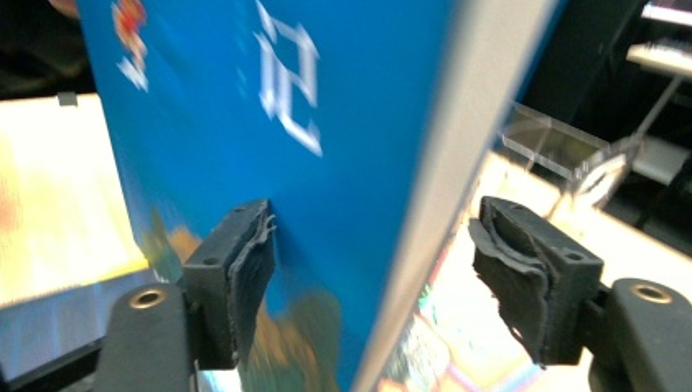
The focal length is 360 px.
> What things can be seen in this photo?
A blue book-like object with white lettering, two dark gripper fingers, a pale surface and some blurry items in the background.
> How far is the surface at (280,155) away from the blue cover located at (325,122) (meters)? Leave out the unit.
0.023
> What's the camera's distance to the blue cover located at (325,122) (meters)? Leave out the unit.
0.083
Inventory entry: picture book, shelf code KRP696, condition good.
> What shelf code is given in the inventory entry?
The shelf code is KRP696.
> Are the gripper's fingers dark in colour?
Yes, the gripper's fingers are dark grey or black.
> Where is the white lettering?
On the blue cover
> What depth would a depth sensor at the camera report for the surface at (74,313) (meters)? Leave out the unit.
0.248
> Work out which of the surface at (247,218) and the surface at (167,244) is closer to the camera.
surface at (247,218)
